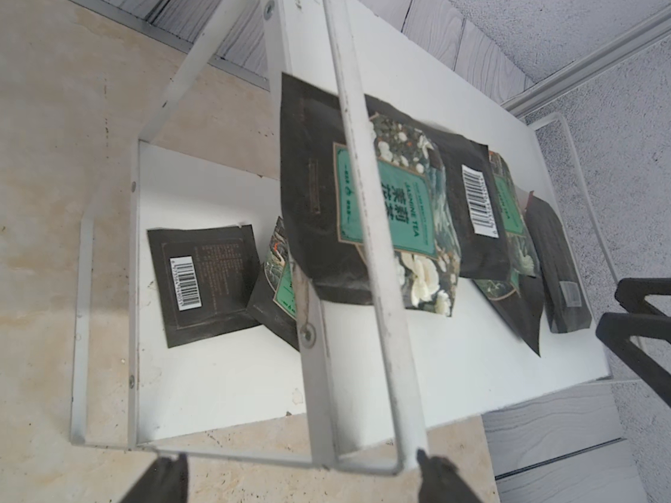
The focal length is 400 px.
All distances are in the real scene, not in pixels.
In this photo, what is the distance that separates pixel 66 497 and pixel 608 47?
95.7 centimetres

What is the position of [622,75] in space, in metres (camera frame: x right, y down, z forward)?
(0.491, -0.289, 0.758)

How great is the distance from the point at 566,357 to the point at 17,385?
16.35 inches

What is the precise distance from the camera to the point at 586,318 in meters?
0.310

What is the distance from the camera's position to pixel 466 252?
0.624 ft

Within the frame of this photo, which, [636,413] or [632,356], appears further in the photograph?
[636,413]

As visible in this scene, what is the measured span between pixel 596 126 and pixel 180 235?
79.0cm

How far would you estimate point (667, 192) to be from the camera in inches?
27.96

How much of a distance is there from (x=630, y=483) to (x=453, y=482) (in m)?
0.827

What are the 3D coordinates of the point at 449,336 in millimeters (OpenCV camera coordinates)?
(46, 34, 178)

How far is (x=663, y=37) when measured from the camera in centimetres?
70.6

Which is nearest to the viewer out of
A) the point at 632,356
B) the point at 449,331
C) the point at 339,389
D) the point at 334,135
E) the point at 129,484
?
the point at 339,389

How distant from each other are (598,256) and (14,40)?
91.6cm

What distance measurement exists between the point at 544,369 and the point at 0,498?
0.398 m

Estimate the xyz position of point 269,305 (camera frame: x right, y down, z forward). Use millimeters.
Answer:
(-53, 40, 312)

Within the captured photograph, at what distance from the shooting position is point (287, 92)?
146mm

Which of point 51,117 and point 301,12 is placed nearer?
point 301,12

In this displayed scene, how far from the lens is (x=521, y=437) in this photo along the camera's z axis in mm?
827

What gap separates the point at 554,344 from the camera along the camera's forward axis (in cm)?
25.9

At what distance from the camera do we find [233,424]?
278mm

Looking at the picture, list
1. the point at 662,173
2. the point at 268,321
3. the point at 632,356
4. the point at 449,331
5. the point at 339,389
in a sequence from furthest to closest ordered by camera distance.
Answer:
the point at 662,173, the point at 268,321, the point at 632,356, the point at 449,331, the point at 339,389

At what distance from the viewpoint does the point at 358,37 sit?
0.197 m

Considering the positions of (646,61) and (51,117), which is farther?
(646,61)
